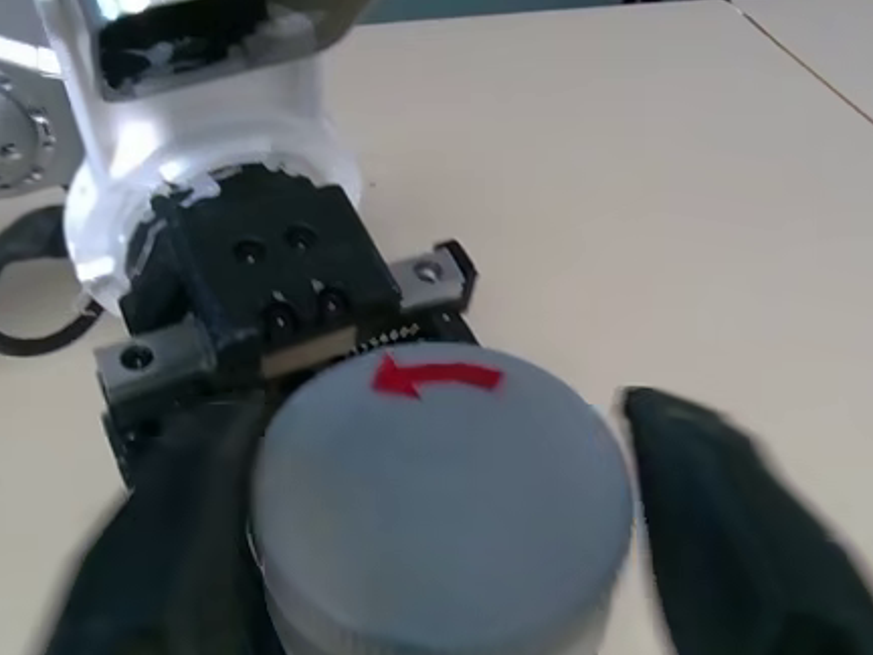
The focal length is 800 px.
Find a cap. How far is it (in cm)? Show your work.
Location: (441, 494)
Endpoints: (251, 534), (631, 534)
Span in pixels = 631 - 251 = 380 px
Real span: about 5.0 cm
Distance = focal length * real span / span in pixels = 800 * 5.0 / 380 = 10.5 cm
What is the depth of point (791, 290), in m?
0.451
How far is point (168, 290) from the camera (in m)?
0.174
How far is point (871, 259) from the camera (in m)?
0.473
